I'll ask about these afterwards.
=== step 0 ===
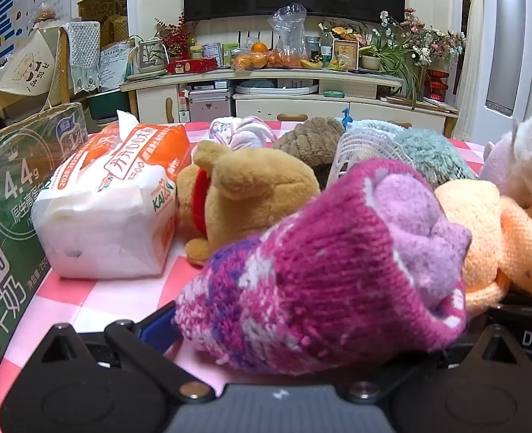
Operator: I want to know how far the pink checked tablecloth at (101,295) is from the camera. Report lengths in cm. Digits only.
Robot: 16.2
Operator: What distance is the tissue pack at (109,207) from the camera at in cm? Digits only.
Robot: 14.2
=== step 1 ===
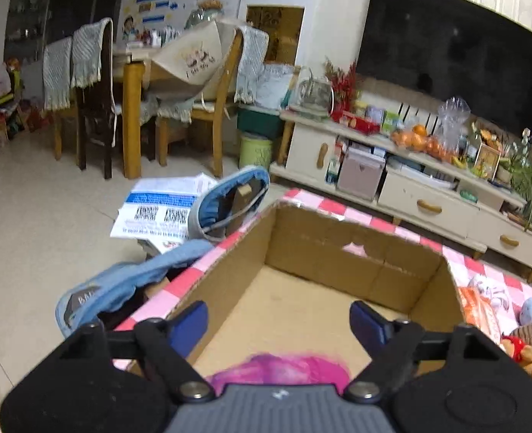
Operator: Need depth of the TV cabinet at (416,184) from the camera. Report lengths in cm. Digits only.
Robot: 125.1
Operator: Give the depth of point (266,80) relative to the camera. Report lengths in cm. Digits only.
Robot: 161.0
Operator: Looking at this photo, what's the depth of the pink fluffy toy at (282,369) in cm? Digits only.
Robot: 18.1
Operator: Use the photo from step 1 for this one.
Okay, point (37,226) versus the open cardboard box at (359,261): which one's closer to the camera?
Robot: open cardboard box at (359,261)
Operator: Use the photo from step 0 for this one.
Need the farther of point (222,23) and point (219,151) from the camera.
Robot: point (222,23)
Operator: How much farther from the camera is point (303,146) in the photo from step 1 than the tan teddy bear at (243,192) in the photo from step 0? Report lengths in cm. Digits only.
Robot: 133.9
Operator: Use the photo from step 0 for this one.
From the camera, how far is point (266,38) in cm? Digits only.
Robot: 133.2
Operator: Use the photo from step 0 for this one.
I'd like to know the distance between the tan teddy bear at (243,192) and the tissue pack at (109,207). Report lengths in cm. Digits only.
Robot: 7.6
